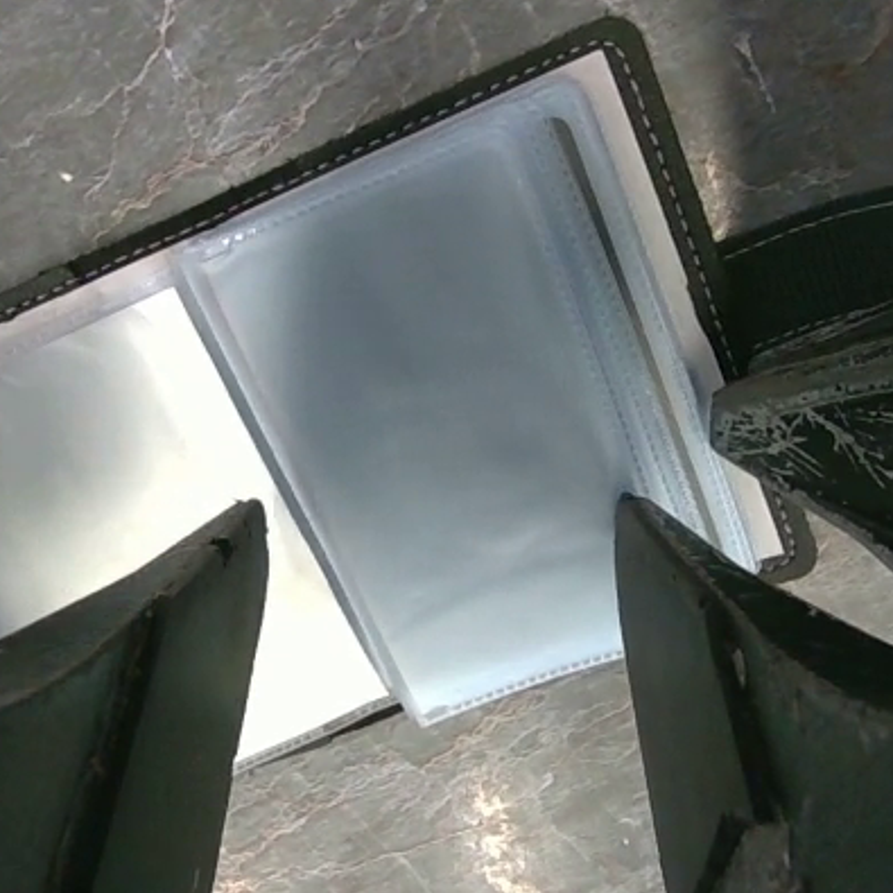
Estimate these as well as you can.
<question>What is the current distance between the fingertips and the strap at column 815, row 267?</question>
<answer>7.7 cm.</answer>
